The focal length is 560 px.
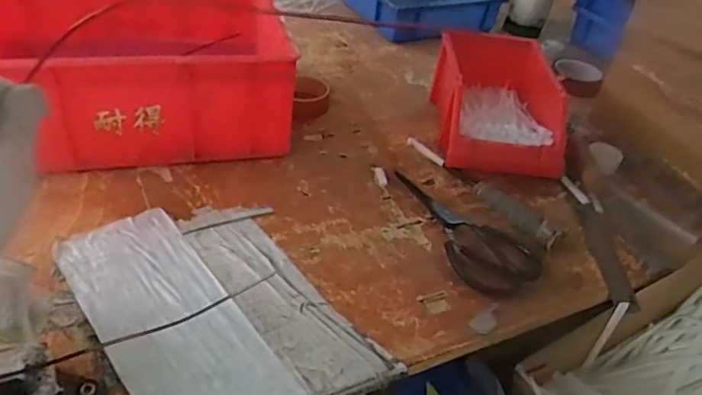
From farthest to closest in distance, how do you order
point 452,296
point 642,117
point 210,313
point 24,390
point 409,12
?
1. point 409,12
2. point 642,117
3. point 452,296
4. point 210,313
5. point 24,390

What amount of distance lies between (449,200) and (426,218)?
0.054m

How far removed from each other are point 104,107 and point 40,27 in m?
0.343

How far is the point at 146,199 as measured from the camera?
0.676 metres

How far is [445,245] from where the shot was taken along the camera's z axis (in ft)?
2.143

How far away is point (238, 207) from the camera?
2.195ft

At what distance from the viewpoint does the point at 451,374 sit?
69.0cm

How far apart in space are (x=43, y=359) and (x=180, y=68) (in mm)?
385

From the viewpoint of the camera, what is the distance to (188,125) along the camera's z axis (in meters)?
0.691

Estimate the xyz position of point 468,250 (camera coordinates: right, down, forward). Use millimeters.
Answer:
(136, 62, 656)

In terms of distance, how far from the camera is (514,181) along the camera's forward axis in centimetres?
78.2

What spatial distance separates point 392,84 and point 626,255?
0.470m

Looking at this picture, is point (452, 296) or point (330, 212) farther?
point (330, 212)

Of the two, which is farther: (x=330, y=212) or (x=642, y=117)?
(x=642, y=117)

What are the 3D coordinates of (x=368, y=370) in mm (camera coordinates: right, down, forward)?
(16, 158, 513)

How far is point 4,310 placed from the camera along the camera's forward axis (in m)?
0.390

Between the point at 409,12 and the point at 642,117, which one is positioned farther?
the point at 409,12

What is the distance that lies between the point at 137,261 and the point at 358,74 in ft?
1.794

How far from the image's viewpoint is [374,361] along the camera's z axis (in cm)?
52.2

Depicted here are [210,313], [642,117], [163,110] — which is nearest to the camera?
[210,313]

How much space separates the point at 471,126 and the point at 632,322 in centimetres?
31.8

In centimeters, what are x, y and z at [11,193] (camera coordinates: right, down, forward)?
(-19.0, -0.2, 31.5)

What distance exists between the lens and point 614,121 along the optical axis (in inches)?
34.26
